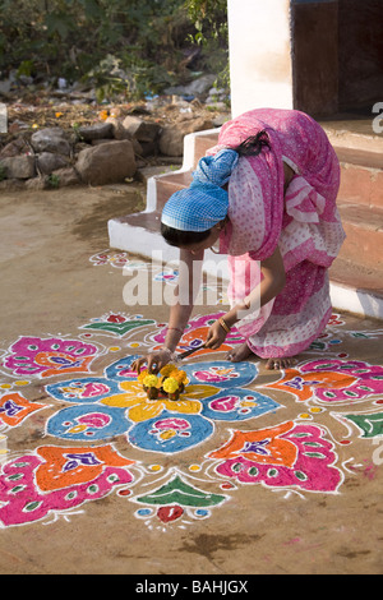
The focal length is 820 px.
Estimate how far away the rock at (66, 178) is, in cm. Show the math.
Edges: (54, 180), (78, 174)
Physical size ~ 21.2 cm
Size in the image = sqrt((78 - 54)**2 + (180 - 174)**2) = 25 px
Depth = focal length * physical size / size in the image = 820 * 21.2 / 25 = 695.4 cm
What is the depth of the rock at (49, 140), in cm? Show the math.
Edges: (30, 140), (72, 144)
Physical size ~ 37.5 cm
Size in the image = sqrt((72 - 30)**2 + (144 - 140)**2) = 42 px
Depth = focal length * physical size / size in the image = 820 * 37.5 / 42 = 732.1 cm
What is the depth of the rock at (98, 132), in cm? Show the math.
Edges: (77, 136), (114, 129)
Physical size ~ 33.5 cm
Size in the image = sqrt((114 - 77)**2 + (136 - 129)**2) = 38 px
Depth = focal length * physical size / size in the image = 820 * 33.5 / 38 = 722.9 cm
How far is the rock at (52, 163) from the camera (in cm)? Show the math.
Edges: (36, 163), (70, 163)
Physical size ~ 30.2 cm
Size in the image = 70 - 36 = 34 px
Depth = focal length * physical size / size in the image = 820 * 30.2 / 34 = 728.4 cm
